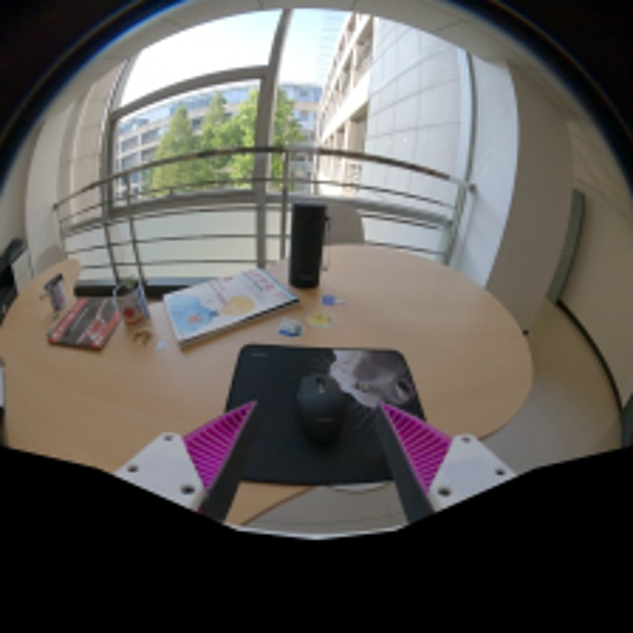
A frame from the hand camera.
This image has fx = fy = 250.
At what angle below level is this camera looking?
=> about 36 deg
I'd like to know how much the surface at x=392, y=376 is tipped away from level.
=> about 1 deg
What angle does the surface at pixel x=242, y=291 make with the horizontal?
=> about 1 deg
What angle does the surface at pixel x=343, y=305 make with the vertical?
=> about 90 deg
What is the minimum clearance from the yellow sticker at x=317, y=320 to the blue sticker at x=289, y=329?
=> about 19 millimetres
